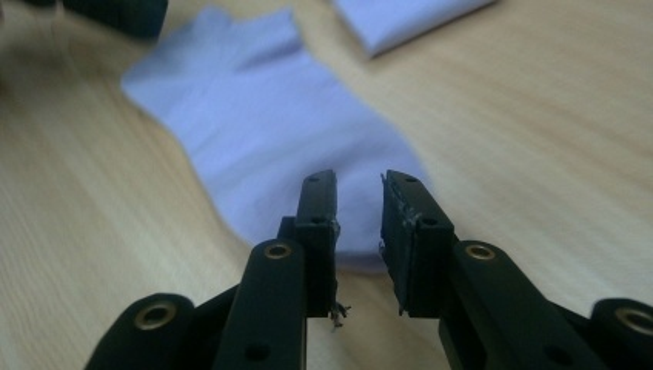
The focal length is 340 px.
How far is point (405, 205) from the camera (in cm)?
8.1
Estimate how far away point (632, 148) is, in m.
0.136
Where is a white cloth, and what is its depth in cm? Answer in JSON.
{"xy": [268, 124], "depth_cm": 16.3}
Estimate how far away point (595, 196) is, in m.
0.131
